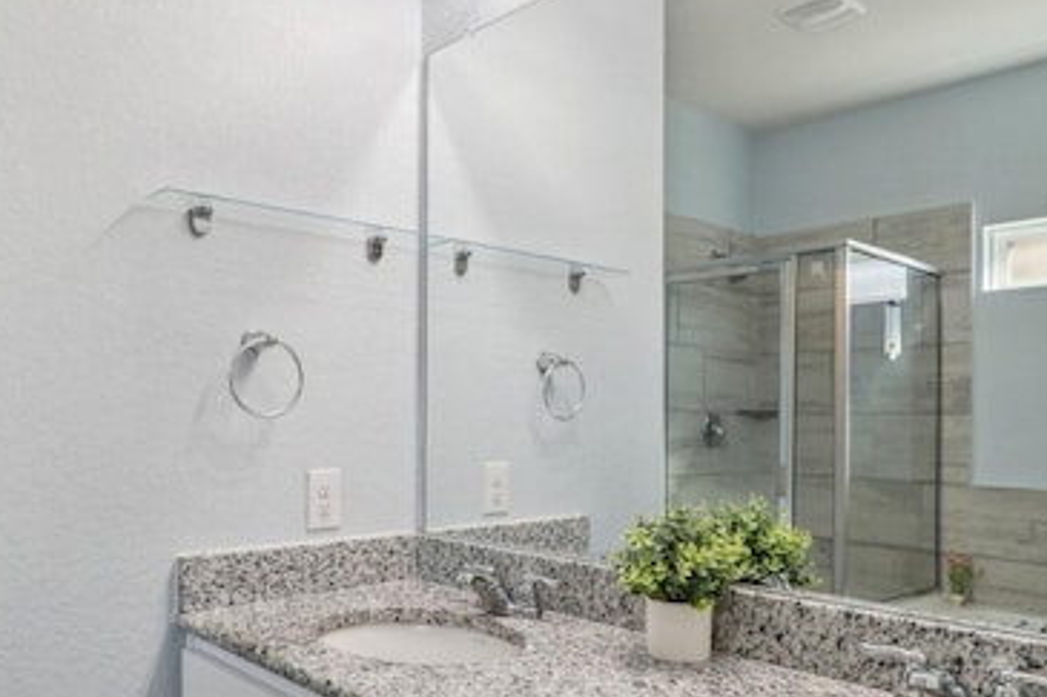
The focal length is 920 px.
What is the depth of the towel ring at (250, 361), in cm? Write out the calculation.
Opposite edges: (266, 331), (266, 420)
Real span ≈ 17.0 cm
Span in the image = 420 − 331 = 89 px
Depth = focal length × real span / span in the image = 920 × 17.0 / 89 = 175.7 cm
